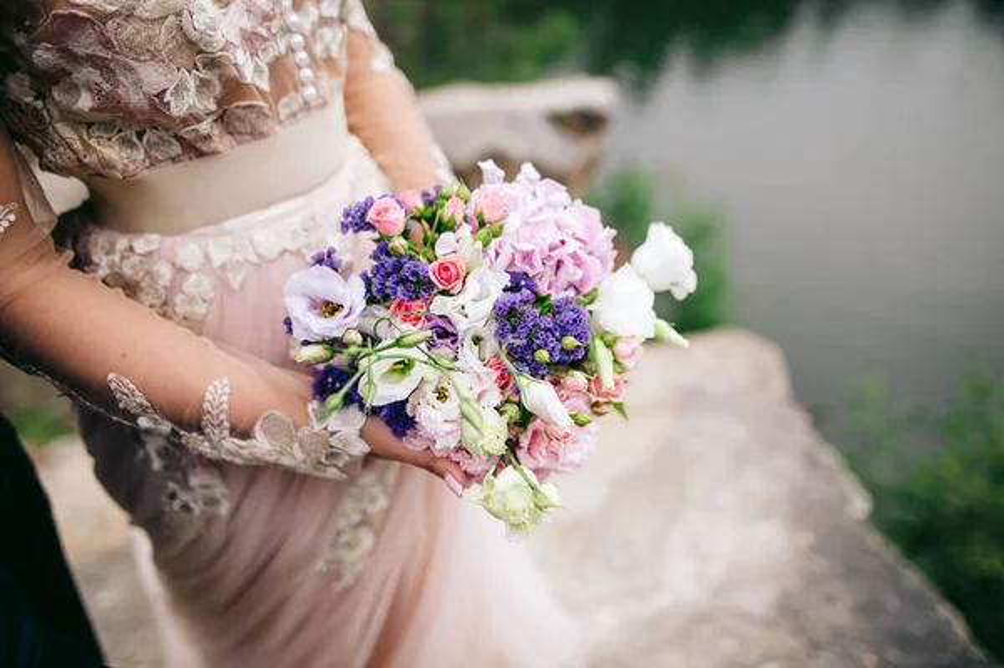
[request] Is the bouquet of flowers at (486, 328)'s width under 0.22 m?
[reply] No.
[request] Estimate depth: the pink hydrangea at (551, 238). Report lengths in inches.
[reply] 31.7 in.
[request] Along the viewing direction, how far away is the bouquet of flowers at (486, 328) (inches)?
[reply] 31.6 in.
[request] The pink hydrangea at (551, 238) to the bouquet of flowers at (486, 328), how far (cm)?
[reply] 8.1 cm.
